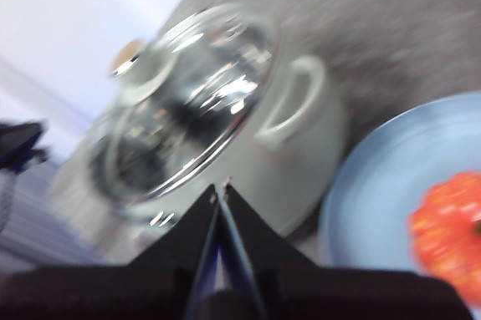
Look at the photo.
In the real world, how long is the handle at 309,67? 2.9 inches.
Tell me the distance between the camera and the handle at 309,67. 11.0 inches.
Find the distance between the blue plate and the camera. 12.1 inches.
